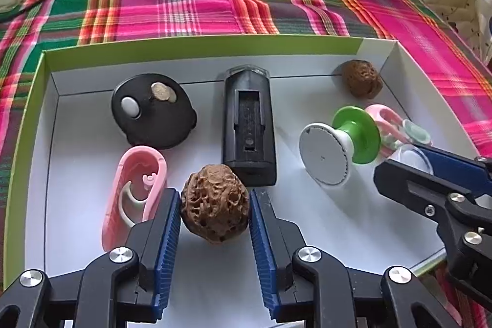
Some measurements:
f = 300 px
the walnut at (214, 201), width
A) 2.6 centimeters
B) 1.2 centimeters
A) 2.6 centimeters

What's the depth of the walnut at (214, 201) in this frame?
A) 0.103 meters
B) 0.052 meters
A) 0.103 meters

